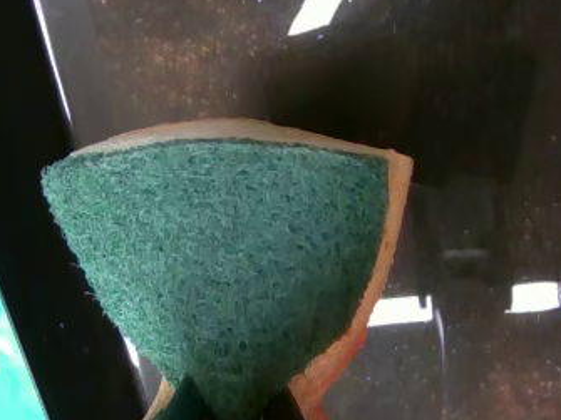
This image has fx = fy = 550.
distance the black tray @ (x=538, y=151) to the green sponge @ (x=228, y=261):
9.2 cm.
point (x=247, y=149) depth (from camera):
8.0 cm.
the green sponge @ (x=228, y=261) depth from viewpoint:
7.8 cm.
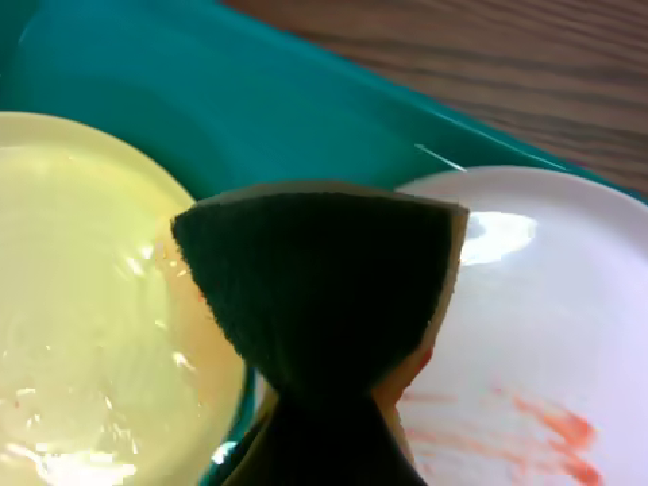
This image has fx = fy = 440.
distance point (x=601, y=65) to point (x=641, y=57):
1.5 cm.
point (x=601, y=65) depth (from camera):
17.7 cm.
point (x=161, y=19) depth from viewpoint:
20.0 cm.
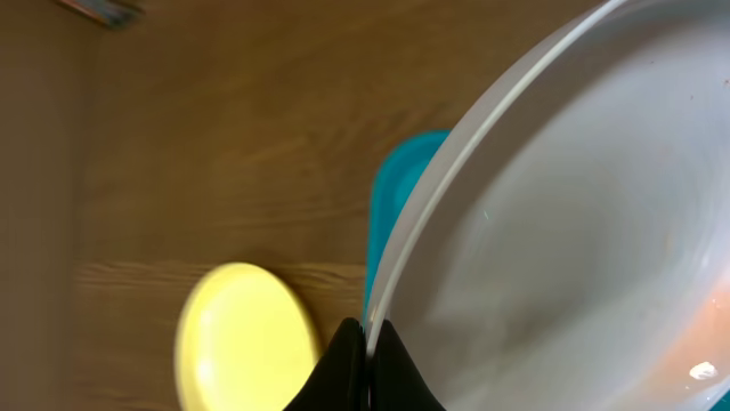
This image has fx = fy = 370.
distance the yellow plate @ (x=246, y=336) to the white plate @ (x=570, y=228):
34.4 cm.
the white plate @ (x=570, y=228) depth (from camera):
10.7 cm.
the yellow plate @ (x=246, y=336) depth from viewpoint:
37.2 cm.
